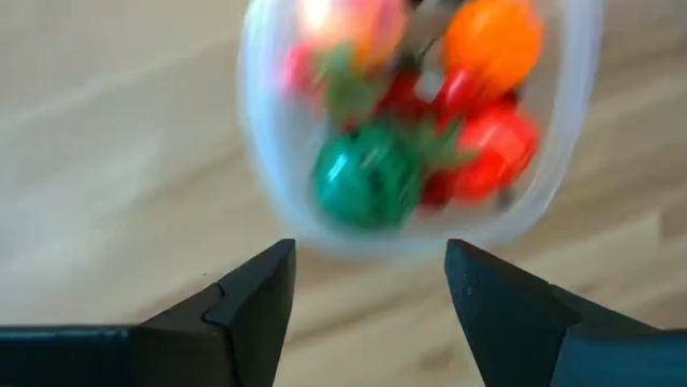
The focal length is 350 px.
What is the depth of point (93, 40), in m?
0.187
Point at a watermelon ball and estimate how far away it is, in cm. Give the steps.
Pixel: (368, 165)
Opposite edges: (333, 219), (401, 140)
Apparent size = √((401 - 333)² + (219 - 140)²) = 104 px
Real size ≈ 5.0 cm
Distance = focal length × real size / apparent size = 350 × 5.0 / 104 = 16.8 cm
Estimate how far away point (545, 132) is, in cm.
23.2
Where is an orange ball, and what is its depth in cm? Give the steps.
Pixel: (495, 32)
Opposite edges: (451, 23), (538, 55)
Apparent size = √((538 - 451)² + (55 - 23)²) = 93 px
Real size ≈ 4.6 cm
Distance = focal length × real size / apparent size = 350 × 4.6 / 93 = 17.3 cm
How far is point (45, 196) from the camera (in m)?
0.211
